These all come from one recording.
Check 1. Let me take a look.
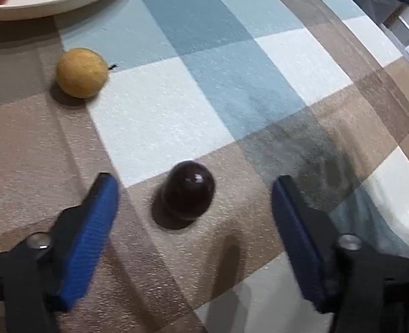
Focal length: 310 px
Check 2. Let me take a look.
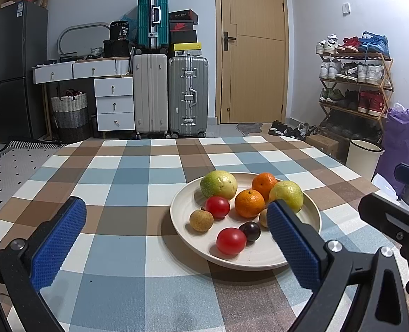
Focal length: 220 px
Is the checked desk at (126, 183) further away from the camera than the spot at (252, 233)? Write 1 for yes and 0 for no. 1
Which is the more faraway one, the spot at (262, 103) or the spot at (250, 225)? spot at (262, 103)
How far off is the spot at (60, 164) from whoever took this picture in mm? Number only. 487
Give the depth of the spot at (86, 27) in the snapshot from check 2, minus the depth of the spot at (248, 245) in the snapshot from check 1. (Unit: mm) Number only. 1789
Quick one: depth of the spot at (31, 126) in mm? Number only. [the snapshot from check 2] 1911
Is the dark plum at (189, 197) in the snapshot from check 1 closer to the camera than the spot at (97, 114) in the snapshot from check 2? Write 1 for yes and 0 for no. 1
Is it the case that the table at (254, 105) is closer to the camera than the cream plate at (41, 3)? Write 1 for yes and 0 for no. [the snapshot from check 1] 0
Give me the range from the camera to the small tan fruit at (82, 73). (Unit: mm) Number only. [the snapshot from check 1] 172
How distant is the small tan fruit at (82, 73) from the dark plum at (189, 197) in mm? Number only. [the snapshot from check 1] 97
